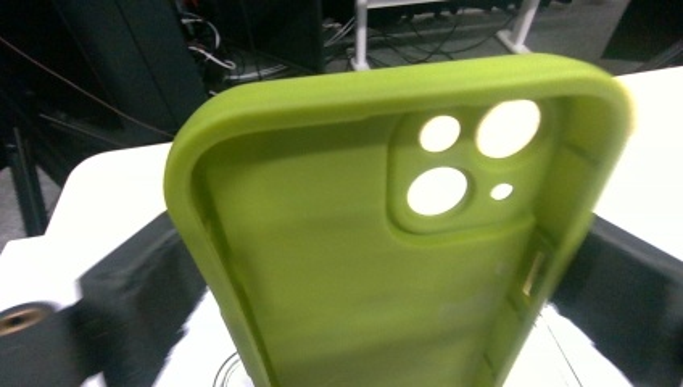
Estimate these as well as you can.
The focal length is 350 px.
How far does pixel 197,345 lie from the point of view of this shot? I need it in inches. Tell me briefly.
Looks like 7.2 inches.
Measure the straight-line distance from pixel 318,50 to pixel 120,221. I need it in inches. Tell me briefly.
approx 44.9 inches
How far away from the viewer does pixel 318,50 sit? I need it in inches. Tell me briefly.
It's 49.2 inches away.
